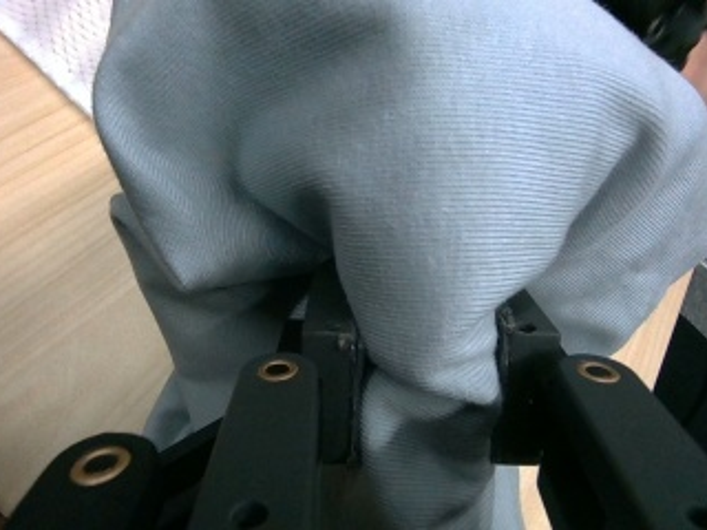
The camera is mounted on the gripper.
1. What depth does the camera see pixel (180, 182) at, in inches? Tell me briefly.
Depth: 3.3 inches.
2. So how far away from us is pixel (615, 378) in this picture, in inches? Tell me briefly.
2.8 inches from the camera.
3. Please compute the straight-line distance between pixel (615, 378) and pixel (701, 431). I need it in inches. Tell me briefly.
approx 16.8 inches
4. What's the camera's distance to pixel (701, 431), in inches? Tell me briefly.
15.4 inches.
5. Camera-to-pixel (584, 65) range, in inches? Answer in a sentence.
The depth is 2.7 inches.
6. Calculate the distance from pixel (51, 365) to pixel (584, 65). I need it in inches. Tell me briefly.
Around 9.2 inches, point to point.
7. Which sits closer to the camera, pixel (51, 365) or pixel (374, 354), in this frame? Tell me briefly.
Closer: pixel (374, 354)
